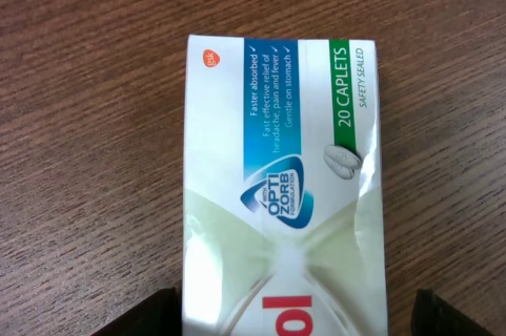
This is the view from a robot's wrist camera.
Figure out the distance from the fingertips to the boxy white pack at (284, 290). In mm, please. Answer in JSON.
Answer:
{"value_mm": 18}
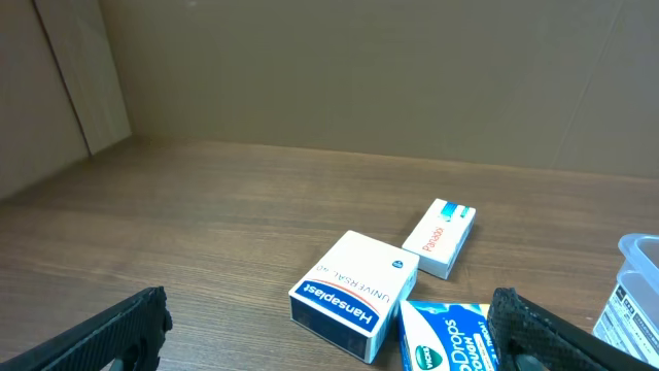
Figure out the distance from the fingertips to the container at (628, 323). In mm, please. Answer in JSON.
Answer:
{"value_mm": 254}
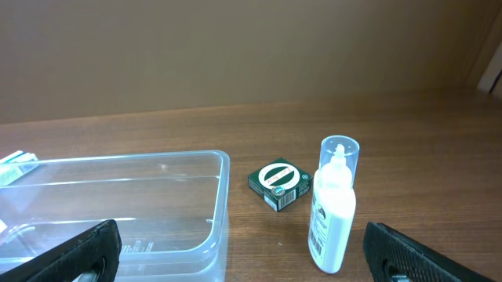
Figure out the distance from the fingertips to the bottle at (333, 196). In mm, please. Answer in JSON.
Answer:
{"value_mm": 138}
